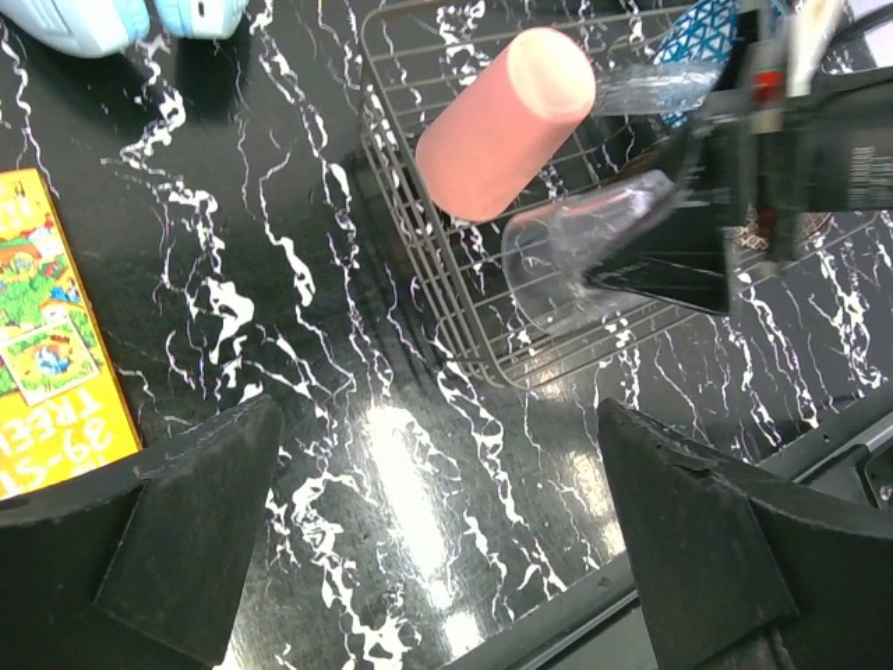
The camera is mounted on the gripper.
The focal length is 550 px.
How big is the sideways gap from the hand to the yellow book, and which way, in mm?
218 millimetres left

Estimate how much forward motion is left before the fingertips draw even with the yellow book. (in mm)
around 80 millimetres

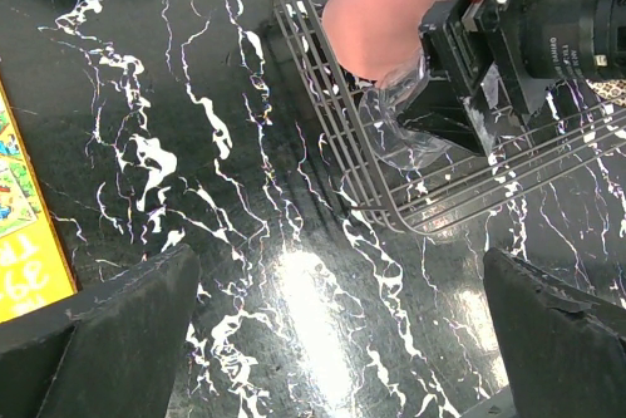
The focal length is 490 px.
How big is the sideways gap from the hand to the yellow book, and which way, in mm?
215 millimetres left

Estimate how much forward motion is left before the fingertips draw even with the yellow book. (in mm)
around 79 millimetres

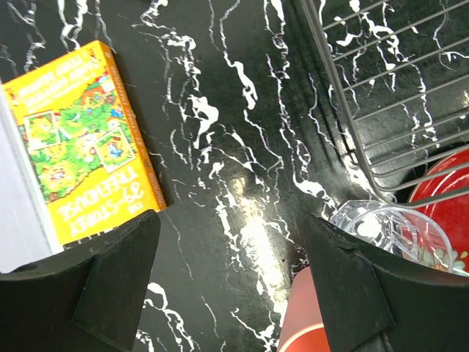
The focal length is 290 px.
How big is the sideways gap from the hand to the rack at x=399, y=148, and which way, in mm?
165 millimetres right

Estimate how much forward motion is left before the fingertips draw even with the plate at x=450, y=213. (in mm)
around 71 millimetres

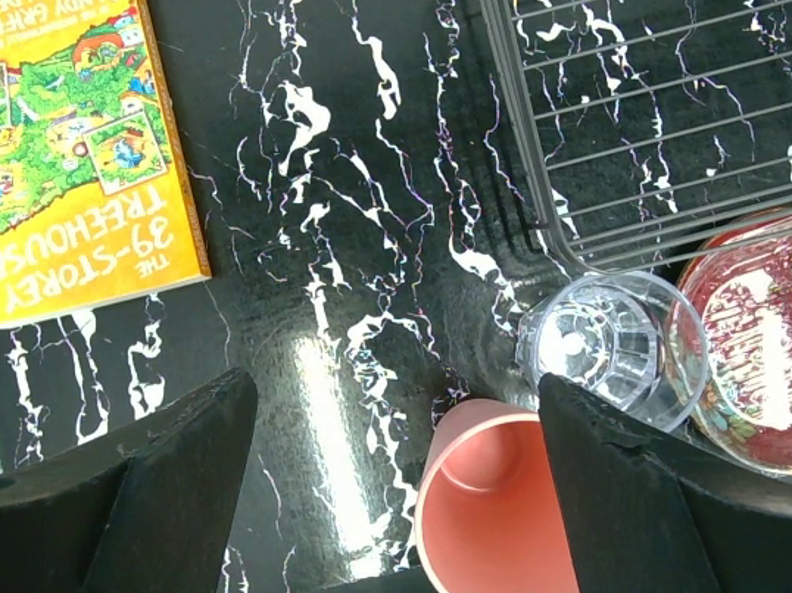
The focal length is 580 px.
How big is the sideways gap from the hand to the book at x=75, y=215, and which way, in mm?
192 millimetres left

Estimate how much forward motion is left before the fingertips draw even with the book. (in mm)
around 171 millimetres

